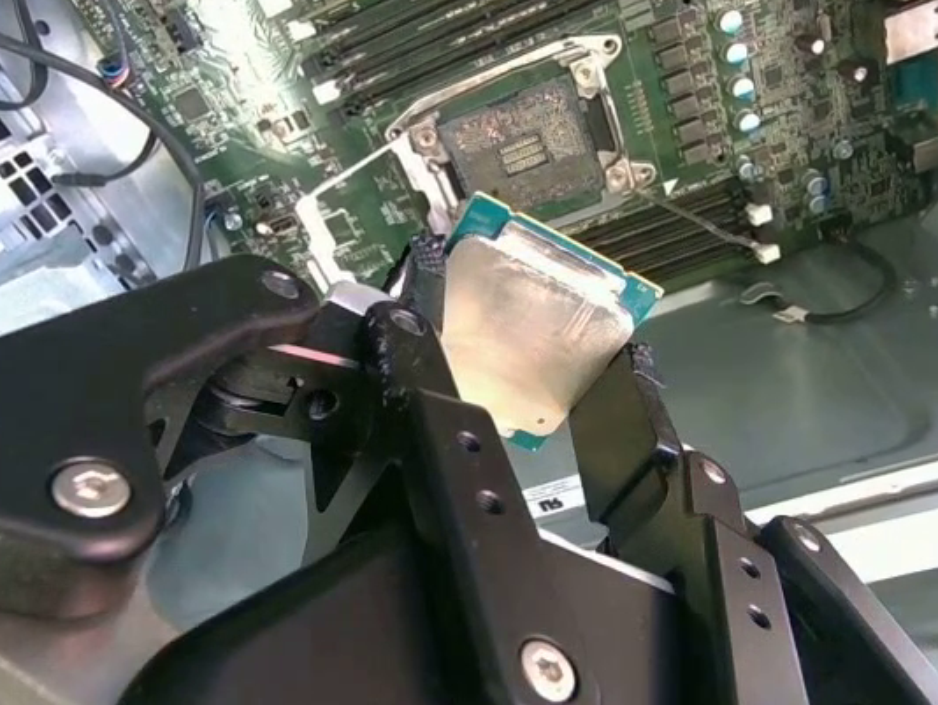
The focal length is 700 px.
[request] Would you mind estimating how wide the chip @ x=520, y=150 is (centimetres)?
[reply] about 5.7 centimetres
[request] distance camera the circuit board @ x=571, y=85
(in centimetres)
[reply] about 28.1 centimetres
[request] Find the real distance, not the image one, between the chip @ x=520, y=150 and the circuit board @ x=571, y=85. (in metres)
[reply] about 0.033 metres
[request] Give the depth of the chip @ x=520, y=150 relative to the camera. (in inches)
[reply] about 11.7 inches
